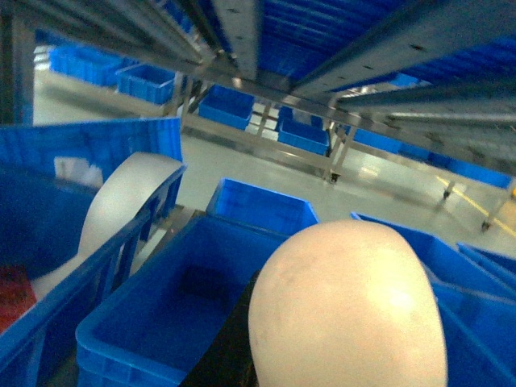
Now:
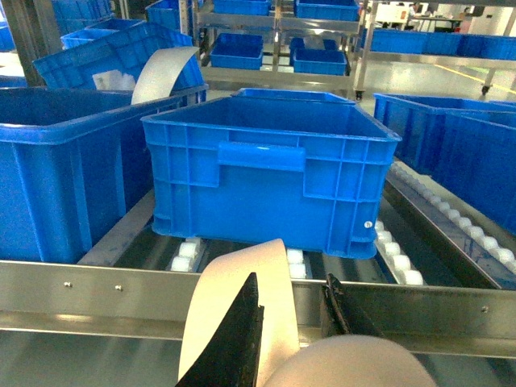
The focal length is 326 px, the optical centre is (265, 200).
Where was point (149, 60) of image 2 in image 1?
[122, 165]
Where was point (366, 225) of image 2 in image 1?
out of view
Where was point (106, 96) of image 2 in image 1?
[61, 192]
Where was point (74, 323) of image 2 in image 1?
out of view
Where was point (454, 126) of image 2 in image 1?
hidden
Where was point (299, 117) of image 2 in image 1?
hidden
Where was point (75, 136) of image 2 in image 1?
out of view
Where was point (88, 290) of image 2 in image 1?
out of view
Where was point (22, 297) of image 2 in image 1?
out of view
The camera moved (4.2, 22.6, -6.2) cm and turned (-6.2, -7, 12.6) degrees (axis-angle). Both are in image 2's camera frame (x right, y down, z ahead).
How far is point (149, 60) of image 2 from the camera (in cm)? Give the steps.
Same point in image 1: (122, 165)
Lens distortion: small
Without the rotation = (122, 165) rotated by (6.2, 7, -12.6) degrees = (158, 158)
Disparity in y = 158 - 60 = 98 px
Pixels from centre = 158 - 200 = -42 px
Depth = (focal length · move down - pixels from centre · move ahead) / disparity = (326 · 22.6 - (-42) · (-6.2)) / 98 = (7367.6 - 260.4) / 98 = 7107.2 / 98 = 72.5 cm
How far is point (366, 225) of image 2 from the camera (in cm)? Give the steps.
Same point in image 1: out of view, so can't triangulate
Depth ≈ 41.1 cm
